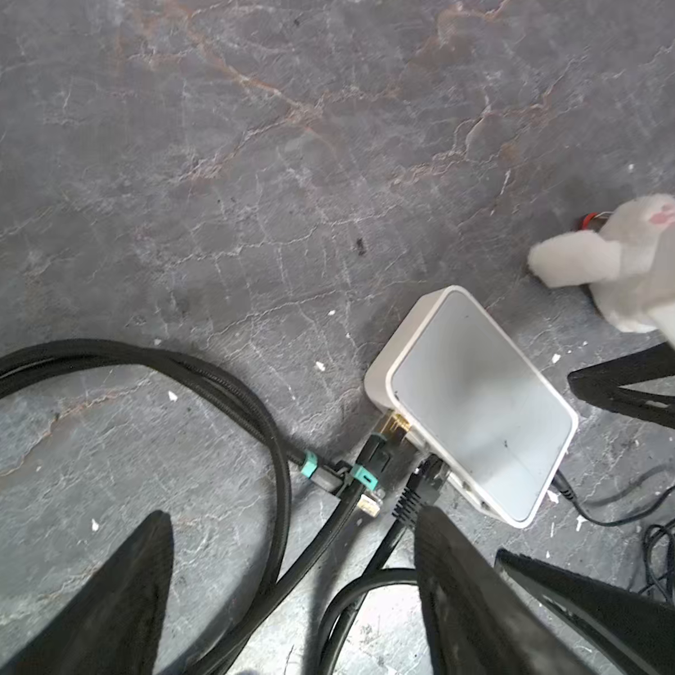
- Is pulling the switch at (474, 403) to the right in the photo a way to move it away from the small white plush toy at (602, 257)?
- no
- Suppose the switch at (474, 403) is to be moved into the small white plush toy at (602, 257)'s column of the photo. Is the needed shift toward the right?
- yes
